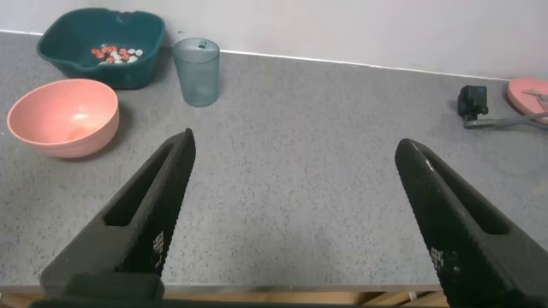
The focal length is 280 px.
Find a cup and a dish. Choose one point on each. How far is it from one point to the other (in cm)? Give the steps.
Cup: at (197, 70), depth ≈ 49.2 cm
Dish: at (101, 47), depth ≈ 63.1 cm
Offset in the image plane ≈ 27.6 cm
Depth offset = 63.1 - 49.2 = 13.9 cm
Total distance = √(offset in the image plane² + depth offset²) = √(27.6² + 13.9²) = 30.9 cm
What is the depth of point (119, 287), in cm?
6.1
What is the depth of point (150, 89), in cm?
58.5
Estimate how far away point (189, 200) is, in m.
0.435
